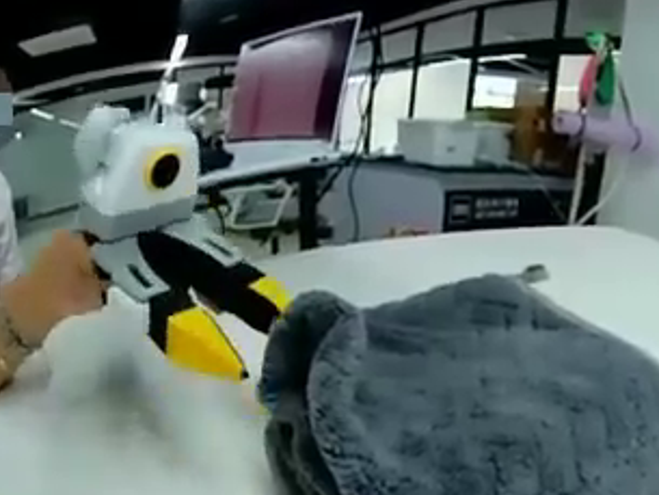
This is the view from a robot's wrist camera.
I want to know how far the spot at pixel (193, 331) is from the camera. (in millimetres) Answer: 228mm
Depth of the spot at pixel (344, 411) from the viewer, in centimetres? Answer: 14.8cm
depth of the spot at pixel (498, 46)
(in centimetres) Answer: 403.1cm
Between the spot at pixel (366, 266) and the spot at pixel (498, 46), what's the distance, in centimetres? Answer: 427.2cm
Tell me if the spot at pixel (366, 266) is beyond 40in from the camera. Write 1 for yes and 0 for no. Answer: 0
